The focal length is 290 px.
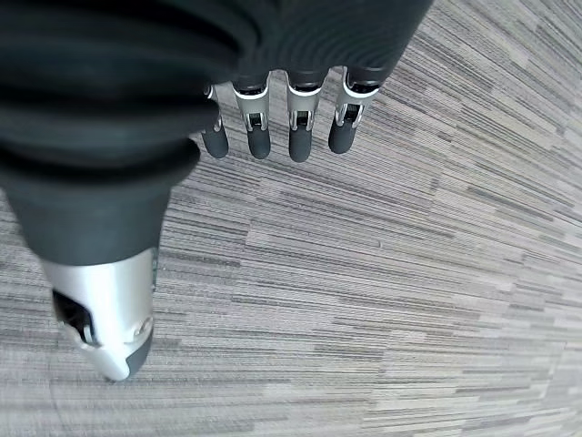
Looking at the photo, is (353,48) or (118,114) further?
(353,48)

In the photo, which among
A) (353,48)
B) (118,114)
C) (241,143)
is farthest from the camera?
(241,143)

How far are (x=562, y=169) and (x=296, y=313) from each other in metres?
0.841

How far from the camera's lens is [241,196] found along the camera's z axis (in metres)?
0.516

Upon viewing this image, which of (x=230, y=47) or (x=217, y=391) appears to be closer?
(x=230, y=47)

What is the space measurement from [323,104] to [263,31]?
1.651ft

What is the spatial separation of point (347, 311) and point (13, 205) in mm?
657

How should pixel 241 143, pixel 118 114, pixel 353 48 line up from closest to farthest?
1. pixel 118 114
2. pixel 353 48
3. pixel 241 143

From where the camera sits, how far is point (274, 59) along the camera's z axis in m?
0.078

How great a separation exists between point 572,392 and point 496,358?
57.6 cm

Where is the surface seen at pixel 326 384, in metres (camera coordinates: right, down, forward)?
(0.117, 0.357, 0.671)

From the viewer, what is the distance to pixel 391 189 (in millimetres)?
614

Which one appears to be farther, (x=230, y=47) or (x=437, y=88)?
(x=437, y=88)

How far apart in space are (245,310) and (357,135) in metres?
0.408

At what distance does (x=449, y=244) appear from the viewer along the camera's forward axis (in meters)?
0.711

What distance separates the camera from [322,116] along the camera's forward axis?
53.1 cm

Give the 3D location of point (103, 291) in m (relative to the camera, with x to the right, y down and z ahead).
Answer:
(-0.050, 0.017, 0.082)

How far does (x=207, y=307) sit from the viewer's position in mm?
541

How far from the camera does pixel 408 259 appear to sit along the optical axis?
2.231 ft

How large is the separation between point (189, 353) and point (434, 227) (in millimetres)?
605

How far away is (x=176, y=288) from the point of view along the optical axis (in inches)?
20.25

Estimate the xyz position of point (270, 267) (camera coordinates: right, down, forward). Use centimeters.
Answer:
(-1.3, 7.0, 56.7)

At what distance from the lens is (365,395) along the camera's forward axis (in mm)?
720
